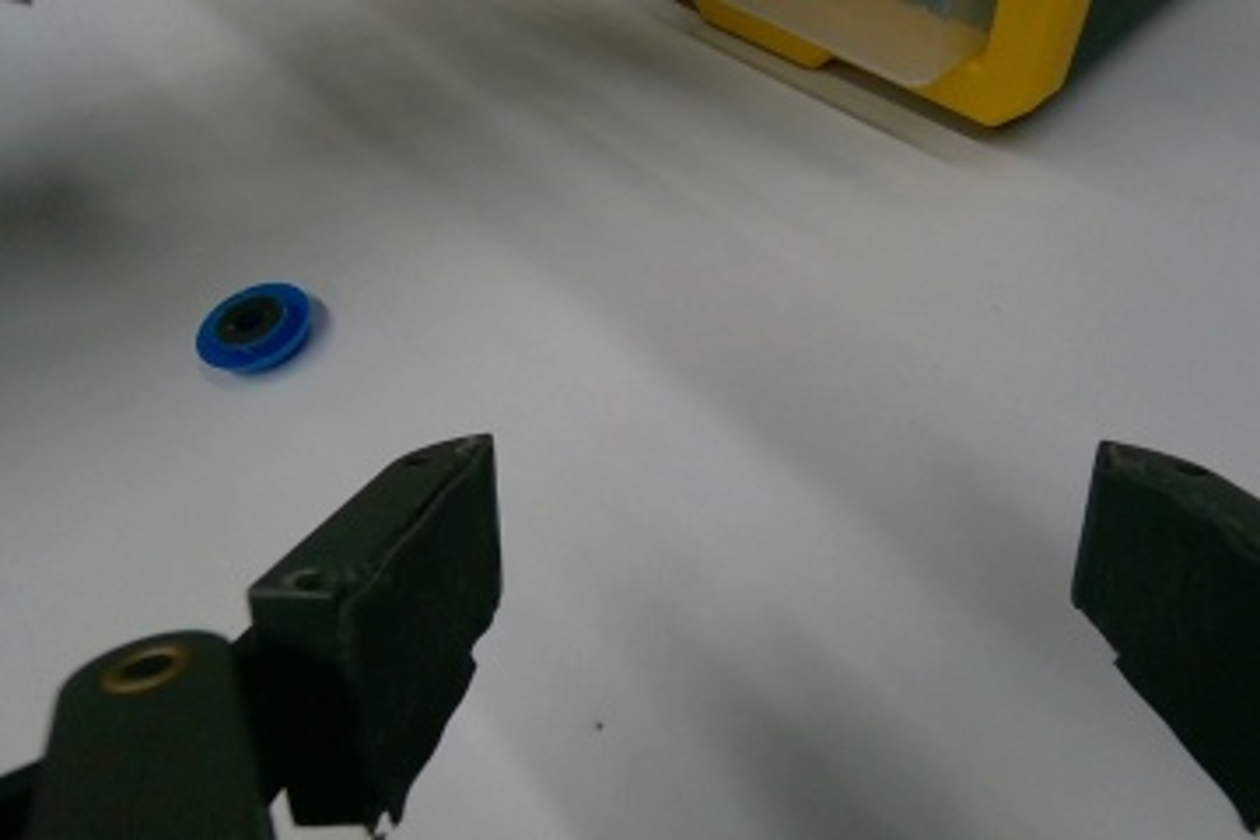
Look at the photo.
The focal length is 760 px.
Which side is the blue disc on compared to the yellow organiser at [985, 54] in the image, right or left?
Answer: left
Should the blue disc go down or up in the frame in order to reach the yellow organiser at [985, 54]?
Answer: up
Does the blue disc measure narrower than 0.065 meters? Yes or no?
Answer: yes
